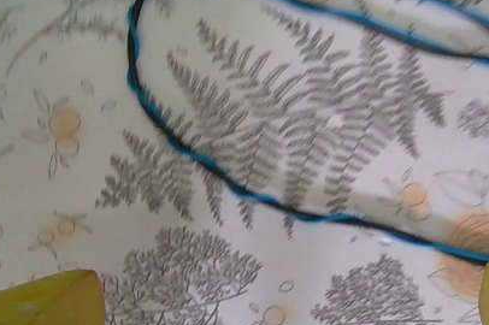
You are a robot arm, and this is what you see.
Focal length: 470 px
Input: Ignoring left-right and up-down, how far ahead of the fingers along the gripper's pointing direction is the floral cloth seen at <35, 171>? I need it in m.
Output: Roughly 0.096 meters.
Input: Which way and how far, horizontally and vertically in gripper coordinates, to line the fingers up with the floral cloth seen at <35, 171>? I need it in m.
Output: Left by 0.105 meters, then down by 0.034 meters.
